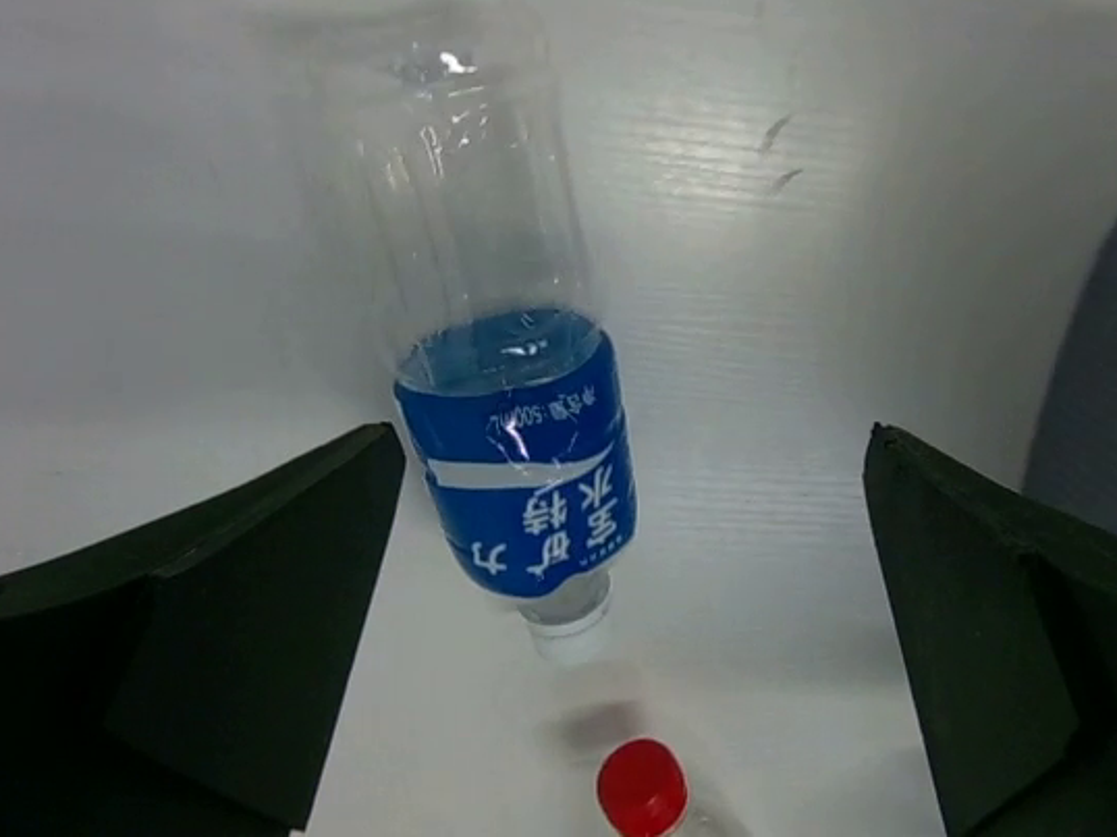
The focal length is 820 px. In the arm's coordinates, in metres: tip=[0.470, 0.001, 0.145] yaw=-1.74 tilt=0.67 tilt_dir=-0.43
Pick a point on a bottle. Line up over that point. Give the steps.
Bottle: pixel (434, 90)
Where the gripper would land: (579, 343)
Offset right in the image ≈ -0.037 m
Offset up in the image ≈ 0.070 m
Image right, in the arm's axes = (cos(yaw), sin(yaw)) = (cos(-1.74), sin(-1.74)) = (-0.168, -0.986)
Image up, in the arm's axes = (-sin(yaw), cos(yaw)) = (0.986, -0.168)
Move = offset right · image right + offset up · image up = -0.037 · (-0.168, -0.986) + 0.070 · (0.986, -0.168) = (0.075, 0.025) m
New position = tip + move = (0.470, 0.001) + (0.075, 0.025) = (0.545, 0.026) m
Length of the move = √(0.075² + 0.025²) = 0.079 m
Lined up before the move (within 0.02 m)? 0.079 ≥ 0.02, so no
